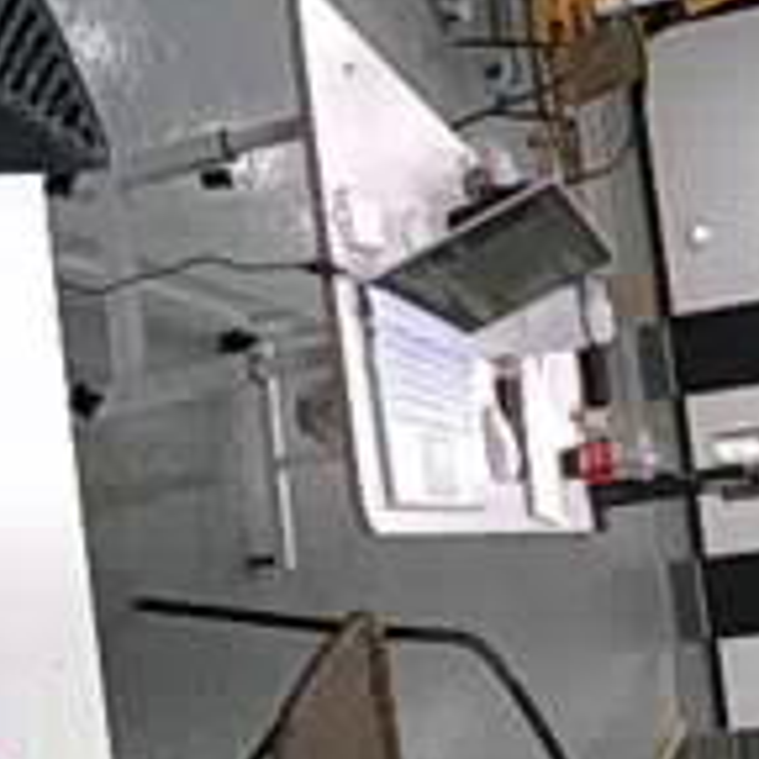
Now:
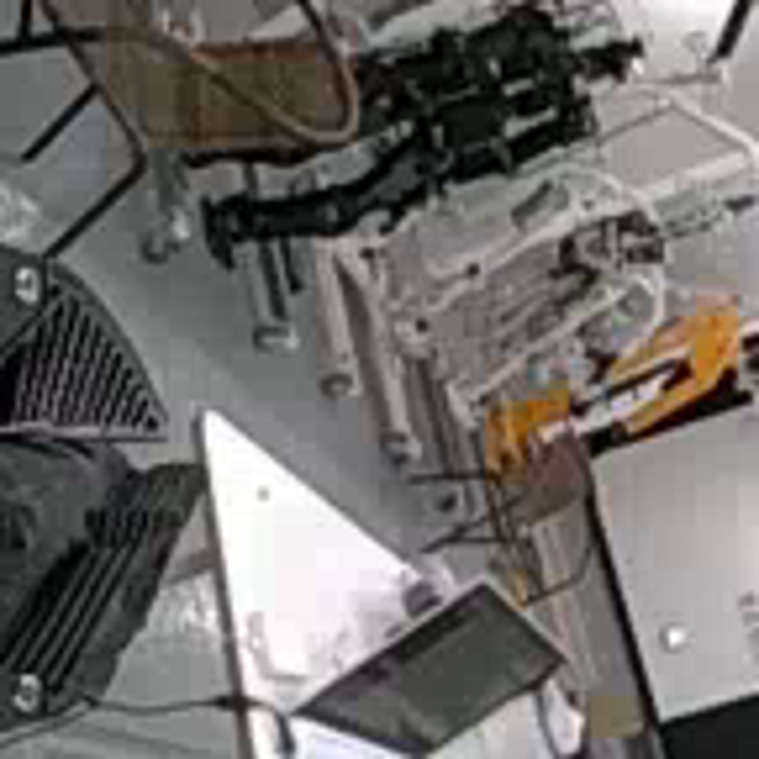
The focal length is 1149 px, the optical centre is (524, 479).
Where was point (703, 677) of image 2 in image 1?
[722, 276]
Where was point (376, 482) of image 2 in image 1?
[423, 42]
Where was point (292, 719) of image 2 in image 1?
[370, 287]
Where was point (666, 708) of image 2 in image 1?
[681, 303]
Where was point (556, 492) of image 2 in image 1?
[606, 73]
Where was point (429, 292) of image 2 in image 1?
out of view
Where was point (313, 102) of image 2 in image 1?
out of view
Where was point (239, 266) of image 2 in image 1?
out of view
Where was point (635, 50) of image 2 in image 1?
out of view
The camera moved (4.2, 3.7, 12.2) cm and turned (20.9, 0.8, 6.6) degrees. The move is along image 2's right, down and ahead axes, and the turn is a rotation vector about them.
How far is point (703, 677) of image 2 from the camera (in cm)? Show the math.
Match in image 1: (722, 276)
Lens distortion: small
With the camera's turn undone = (722, 276) rotated by (-20.9, -0.8, -6.6) degrees = (705, 678)
Parallax in x = 705 - 703 = 2 px, too small to triangulate
Depth by eye: about 908.6 cm
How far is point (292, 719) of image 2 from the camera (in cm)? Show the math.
Match in image 1: (370, 287)
Lens distortion: small
With the camera's turn undone = (370, 287) rotated by (-20.9, -0.8, -6.6) degrees = (355, 730)
Parallax in x = 355 - 292 = 63 px
Pixels from centre = 355 - 524 = -169 px
Depth = (focal length * move right - pixels from centre * move ahead) / parallax = (1149 * 4.2 - (-169) * 12.2) / 63 = (4825.8 - (-2061.8)) / 63 = 6887.6 / 63 = 109.3 cm
